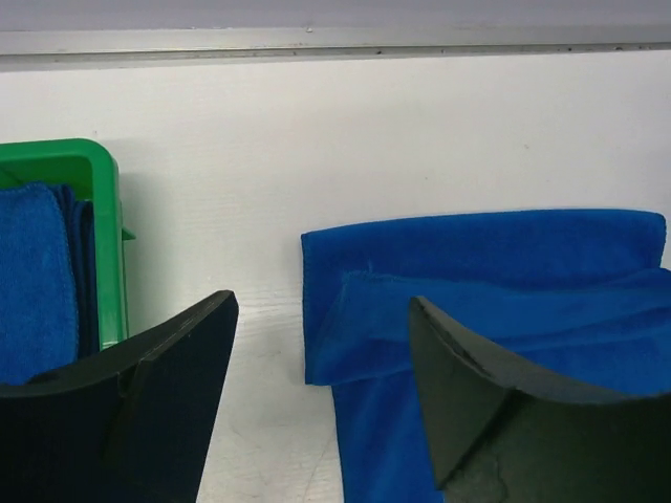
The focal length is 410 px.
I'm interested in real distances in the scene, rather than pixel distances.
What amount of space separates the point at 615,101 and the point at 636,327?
0.220 m

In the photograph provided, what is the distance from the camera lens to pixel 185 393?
4.16 inches

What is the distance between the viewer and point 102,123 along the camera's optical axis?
0.313m

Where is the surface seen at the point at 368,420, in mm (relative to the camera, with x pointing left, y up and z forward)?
(-25, -116, 291)

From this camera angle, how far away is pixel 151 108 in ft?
1.059

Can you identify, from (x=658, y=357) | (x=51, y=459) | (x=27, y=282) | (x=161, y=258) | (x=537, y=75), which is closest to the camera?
(x=51, y=459)

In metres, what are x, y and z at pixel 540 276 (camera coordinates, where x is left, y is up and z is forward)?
(-0.167, -0.016, 0.330)

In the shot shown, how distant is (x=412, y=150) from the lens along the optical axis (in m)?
0.347

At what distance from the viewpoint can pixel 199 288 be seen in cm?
29.6

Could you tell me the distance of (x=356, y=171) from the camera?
335 millimetres

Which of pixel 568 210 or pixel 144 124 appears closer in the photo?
pixel 144 124

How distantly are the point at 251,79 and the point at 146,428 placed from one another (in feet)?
1.038

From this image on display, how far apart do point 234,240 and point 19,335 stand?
0.142 metres

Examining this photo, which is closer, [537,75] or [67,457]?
[67,457]

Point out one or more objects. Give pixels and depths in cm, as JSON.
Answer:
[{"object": "metal rail", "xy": [336, 42], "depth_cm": 37.5}]

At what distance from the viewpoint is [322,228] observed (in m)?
0.320

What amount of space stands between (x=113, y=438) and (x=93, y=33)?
38.0 cm

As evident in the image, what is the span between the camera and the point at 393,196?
334 mm
